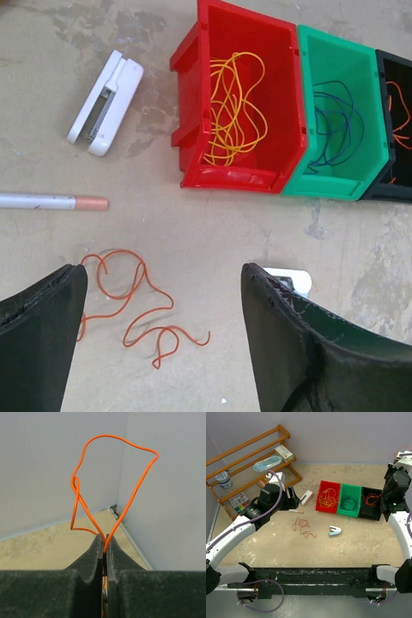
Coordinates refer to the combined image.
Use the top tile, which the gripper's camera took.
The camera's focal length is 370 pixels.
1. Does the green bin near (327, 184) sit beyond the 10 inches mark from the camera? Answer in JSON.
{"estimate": true}
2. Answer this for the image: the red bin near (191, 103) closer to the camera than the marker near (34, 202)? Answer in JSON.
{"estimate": false}
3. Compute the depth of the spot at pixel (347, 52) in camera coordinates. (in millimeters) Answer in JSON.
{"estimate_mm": 448}
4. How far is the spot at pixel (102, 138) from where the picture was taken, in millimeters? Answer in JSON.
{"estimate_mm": 335}
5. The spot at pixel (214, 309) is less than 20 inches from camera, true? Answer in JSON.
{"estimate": true}
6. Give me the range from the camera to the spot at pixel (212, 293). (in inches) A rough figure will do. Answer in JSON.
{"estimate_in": 16}
